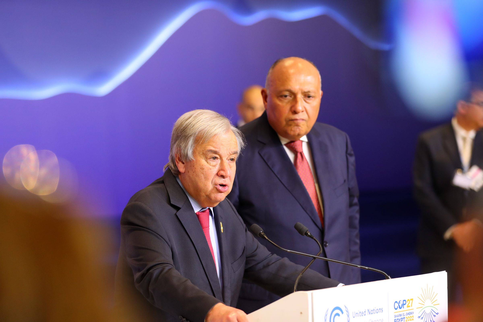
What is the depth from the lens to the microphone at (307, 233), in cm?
705.2
